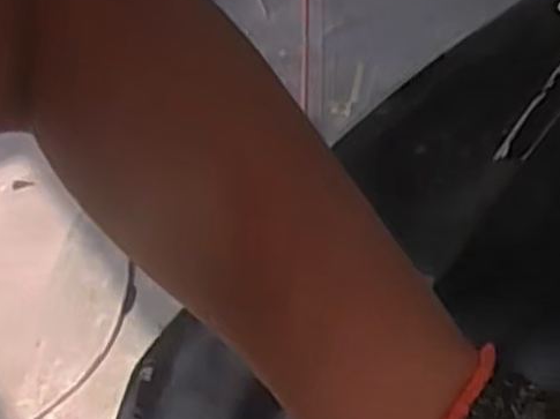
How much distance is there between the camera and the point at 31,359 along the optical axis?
5.174ft

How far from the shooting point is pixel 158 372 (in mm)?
606

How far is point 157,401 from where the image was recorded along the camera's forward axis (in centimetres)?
60.2

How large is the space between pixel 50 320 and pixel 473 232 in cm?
116.0

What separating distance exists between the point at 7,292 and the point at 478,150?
122.3 cm

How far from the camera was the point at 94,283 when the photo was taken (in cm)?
166.0

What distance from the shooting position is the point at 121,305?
1.627 metres

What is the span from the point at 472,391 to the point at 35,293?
151.0 centimetres

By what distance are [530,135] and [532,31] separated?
155 millimetres

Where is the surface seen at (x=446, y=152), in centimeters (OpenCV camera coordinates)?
(13.7, -4.7, 68.6)

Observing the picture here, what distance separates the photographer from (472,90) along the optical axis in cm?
74.4

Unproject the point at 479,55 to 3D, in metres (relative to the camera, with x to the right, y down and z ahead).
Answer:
(0.191, -0.147, 0.792)

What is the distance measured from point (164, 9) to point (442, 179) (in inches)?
16.35

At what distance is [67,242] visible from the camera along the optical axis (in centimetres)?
172.1

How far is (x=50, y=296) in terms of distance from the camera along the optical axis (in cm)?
165.7

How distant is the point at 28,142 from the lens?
174.5 cm

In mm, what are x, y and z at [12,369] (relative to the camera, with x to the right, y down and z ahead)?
(-468, 283, 1559)
